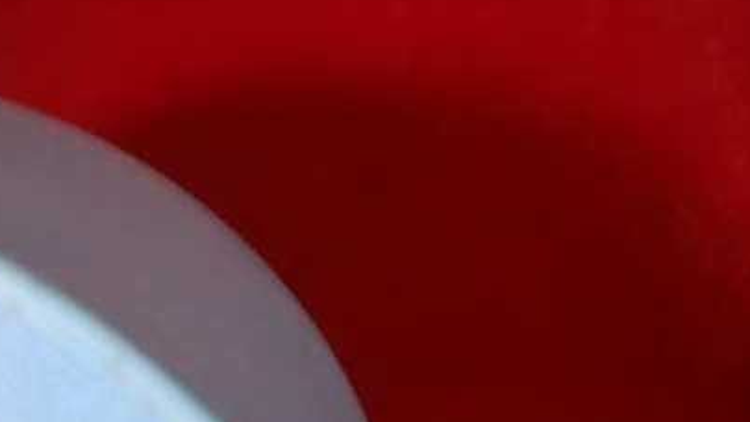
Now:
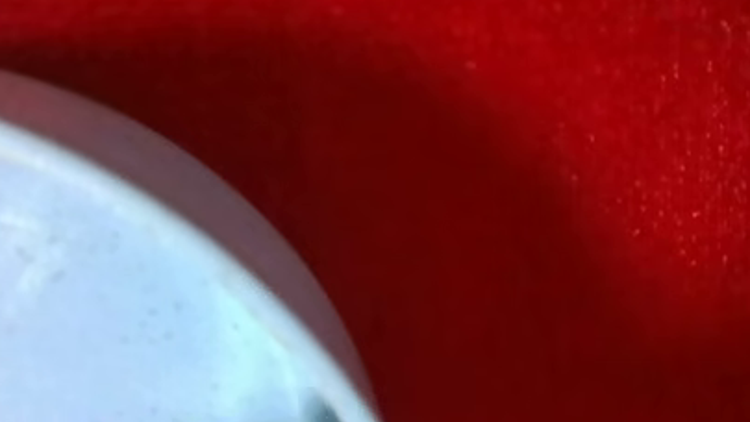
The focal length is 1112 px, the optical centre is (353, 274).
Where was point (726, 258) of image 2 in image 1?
[746, 273]
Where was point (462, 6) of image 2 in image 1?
[550, 71]
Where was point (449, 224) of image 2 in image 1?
[532, 237]
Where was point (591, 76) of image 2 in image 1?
[646, 128]
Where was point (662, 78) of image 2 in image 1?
[700, 131]
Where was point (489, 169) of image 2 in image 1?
[566, 195]
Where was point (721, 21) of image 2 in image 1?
[746, 90]
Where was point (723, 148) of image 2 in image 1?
[745, 187]
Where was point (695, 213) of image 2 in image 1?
[722, 237]
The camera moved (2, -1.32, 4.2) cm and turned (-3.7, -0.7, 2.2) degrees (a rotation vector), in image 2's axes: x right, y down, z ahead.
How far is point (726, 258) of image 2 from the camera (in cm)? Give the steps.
Match in image 1: (746, 273)
Lens distortion: small
With the camera's turn undone = (746, 273) rotated by (3.7, 0.7, -2.2) degrees = (761, 185)
Shift in y = 185 - 258 = -73 px
Pixels from centre = 185 - 274 = -89 px
Depth = (focal length * move down - pixels from centre * move ahead) / shift = (1112 * (-1.32) - (-89) * 4.2) / (-73) = (-1467.84 - (-373.8)) / (-73) = -1094.04 / (-73) = 15.0 cm
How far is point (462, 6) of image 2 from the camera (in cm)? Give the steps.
Match in image 1: (550, 71)
Lens distortion: small
With the camera's turn undone = (550, 71) rotated by (3.7, 0.7, -2.2) degrees = (557, -13)
Shift in x = 557 - 462 = 95 px
Pixels from centre = 557 - 353 = 204 px
Depth = (focal length * move right - pixels from centre * move ahead) / shift = (1112 * 2 - 204 * 4.2) / 95 = (2224 - 856.8) / 95 = 1367.2 / 95 = 14.4 cm
